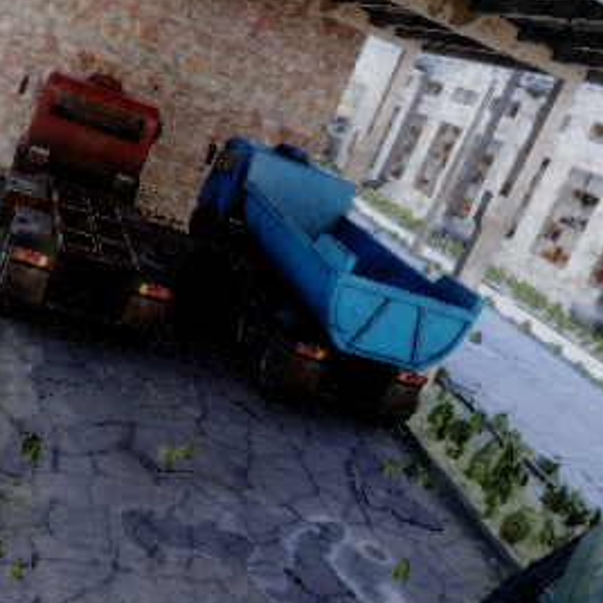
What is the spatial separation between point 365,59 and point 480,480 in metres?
55.8

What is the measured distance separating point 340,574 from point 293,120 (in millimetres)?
15315

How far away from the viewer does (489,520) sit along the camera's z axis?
13.0 metres

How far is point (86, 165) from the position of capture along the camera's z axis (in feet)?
54.5

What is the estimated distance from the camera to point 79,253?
37.5ft

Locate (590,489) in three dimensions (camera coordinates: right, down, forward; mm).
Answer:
(5925, 3834, 16497)

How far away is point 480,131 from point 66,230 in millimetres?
39901

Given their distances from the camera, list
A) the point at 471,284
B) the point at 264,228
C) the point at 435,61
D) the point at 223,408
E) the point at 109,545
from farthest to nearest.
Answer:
the point at 435,61
the point at 471,284
the point at 264,228
the point at 223,408
the point at 109,545

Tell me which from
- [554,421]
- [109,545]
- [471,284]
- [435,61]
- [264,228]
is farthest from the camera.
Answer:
[435,61]

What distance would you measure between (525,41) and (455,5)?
164 centimetres

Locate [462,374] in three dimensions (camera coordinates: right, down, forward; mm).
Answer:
(4165, 1847, 20308)

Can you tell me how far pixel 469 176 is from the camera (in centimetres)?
4579

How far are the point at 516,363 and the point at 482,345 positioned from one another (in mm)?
1181

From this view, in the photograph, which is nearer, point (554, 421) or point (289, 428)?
point (289, 428)

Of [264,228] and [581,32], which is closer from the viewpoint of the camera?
[581,32]

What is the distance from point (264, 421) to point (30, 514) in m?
5.23

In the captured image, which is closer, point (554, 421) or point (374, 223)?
point (554, 421)

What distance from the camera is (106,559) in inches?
314

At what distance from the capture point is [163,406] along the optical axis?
11.6 metres

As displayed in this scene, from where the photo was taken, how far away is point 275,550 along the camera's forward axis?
9538 millimetres

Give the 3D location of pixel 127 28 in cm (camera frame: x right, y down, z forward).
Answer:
(-493, -772, 1915)

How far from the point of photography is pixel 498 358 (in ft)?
77.2

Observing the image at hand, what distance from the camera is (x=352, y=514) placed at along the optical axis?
11194mm
